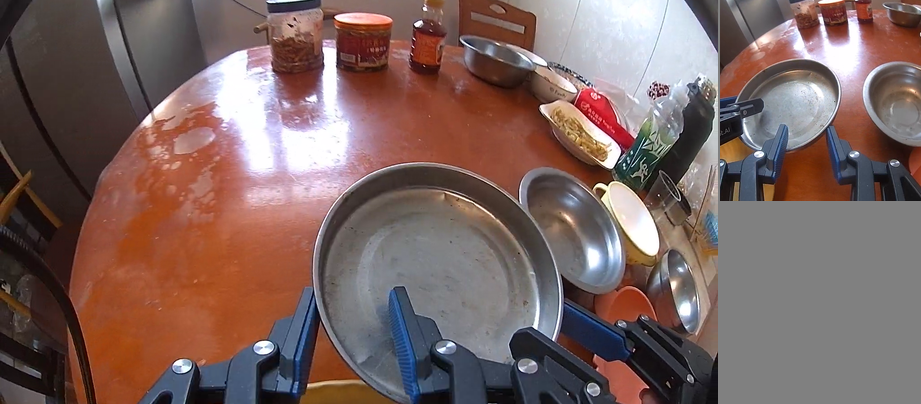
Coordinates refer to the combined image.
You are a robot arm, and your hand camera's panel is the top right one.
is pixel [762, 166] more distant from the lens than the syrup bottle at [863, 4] no
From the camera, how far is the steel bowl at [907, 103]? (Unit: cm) approx. 19.5 cm
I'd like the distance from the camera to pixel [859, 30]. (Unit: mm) approx. 391 mm
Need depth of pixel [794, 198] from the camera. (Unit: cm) approx. 14.4 cm
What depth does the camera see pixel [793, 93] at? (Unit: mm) approx. 176 mm
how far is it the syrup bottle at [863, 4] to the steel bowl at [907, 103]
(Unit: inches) approx. 14.4 in
